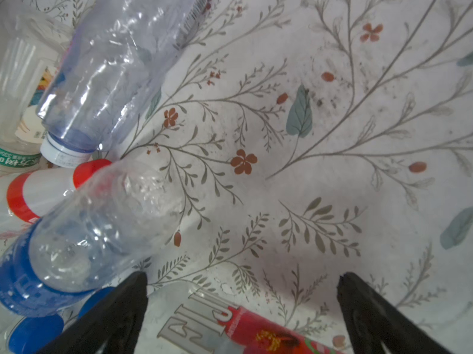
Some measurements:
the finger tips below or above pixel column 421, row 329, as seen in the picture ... Above
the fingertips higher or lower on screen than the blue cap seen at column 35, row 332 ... Higher
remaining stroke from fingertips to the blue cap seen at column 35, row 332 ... 33 millimeters
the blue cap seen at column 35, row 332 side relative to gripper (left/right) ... Left
